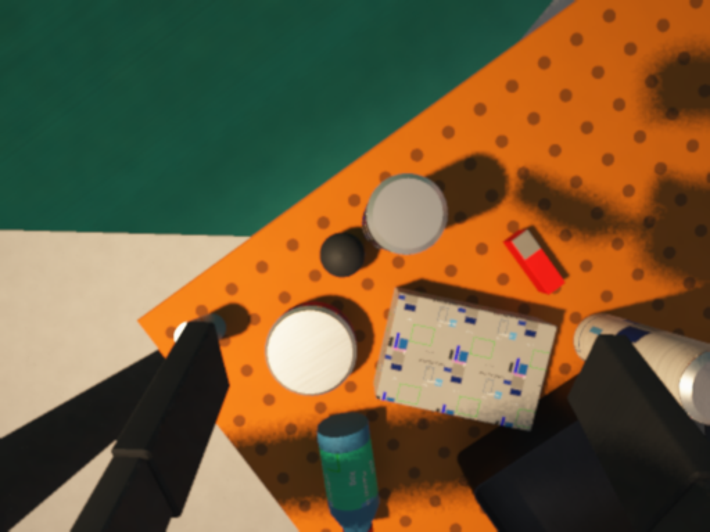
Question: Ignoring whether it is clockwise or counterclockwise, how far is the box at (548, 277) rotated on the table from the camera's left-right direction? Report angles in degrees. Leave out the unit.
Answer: 53

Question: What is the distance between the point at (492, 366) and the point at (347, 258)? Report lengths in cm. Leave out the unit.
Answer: 16

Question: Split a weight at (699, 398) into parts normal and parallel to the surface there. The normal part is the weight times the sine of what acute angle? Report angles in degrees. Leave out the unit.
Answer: 89

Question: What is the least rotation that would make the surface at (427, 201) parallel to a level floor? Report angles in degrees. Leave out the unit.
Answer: 0

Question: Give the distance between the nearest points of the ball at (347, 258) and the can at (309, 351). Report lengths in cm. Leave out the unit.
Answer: 3

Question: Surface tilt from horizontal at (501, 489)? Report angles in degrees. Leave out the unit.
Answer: 0

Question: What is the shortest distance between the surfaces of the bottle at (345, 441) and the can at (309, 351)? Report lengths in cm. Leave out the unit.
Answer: 3

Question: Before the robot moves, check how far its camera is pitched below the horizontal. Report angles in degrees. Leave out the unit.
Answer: 86

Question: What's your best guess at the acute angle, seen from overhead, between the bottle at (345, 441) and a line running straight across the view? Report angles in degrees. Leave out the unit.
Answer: 82

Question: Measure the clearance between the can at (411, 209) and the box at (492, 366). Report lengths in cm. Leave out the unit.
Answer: 4

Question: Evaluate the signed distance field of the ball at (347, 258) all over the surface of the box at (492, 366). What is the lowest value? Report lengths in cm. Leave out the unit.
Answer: 4

